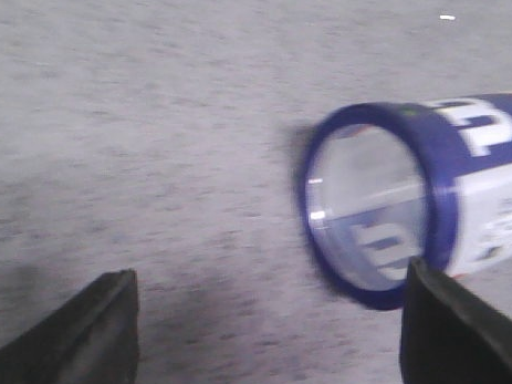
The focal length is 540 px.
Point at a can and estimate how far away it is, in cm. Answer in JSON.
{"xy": [462, 182], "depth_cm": 18.5}
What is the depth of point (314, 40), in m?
0.284
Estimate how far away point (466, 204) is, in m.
0.185
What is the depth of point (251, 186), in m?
0.235
